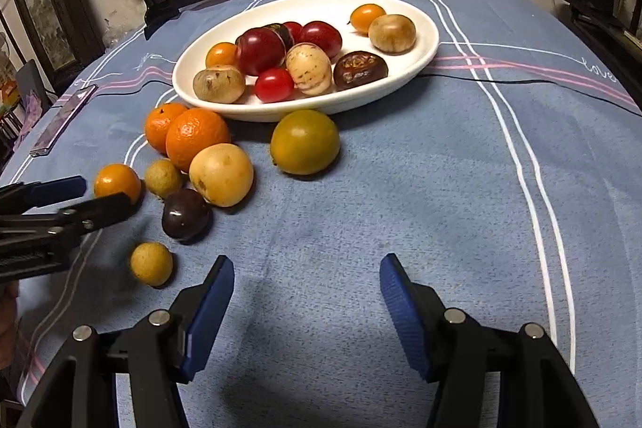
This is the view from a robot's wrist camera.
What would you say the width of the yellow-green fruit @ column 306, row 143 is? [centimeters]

4.0 centimeters

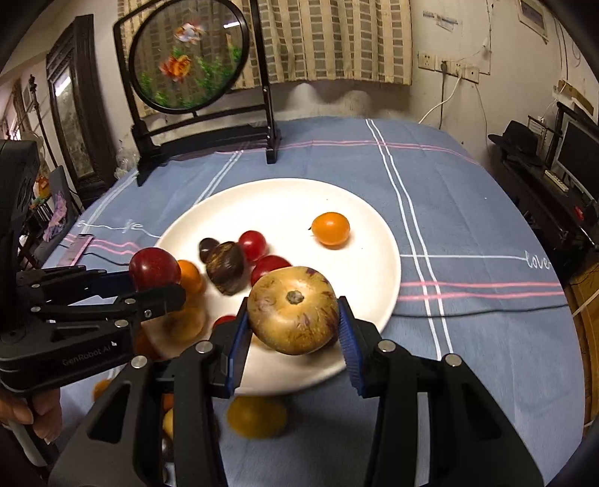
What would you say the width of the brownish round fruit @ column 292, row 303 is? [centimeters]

4.2 centimeters

